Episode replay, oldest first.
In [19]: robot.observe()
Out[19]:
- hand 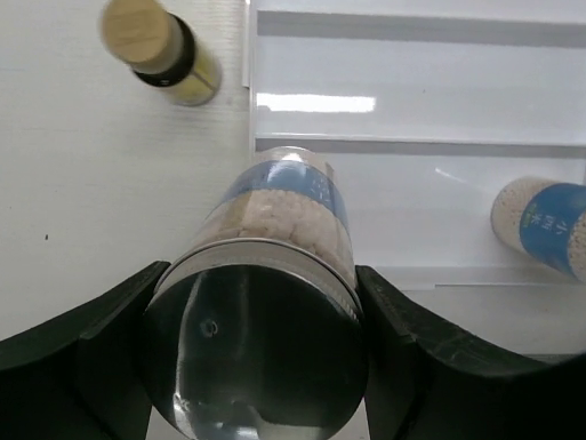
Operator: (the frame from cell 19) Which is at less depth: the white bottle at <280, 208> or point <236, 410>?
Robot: point <236, 410>
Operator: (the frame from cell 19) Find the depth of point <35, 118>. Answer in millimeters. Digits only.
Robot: 322
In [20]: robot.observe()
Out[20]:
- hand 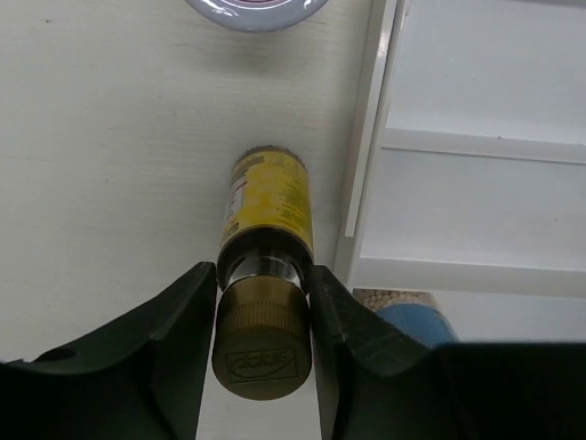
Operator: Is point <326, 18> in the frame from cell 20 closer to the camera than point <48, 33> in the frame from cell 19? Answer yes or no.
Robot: yes
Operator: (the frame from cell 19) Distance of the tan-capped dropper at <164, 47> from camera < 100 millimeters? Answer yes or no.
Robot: no
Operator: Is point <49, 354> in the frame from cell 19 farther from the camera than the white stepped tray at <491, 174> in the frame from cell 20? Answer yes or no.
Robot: no
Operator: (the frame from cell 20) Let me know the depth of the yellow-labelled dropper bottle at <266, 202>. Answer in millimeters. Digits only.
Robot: 178
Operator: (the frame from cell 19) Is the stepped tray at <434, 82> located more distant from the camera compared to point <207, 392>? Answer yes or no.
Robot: yes
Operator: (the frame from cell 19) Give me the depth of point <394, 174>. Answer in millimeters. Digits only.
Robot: 345
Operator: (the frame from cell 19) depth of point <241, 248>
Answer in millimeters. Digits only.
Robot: 112
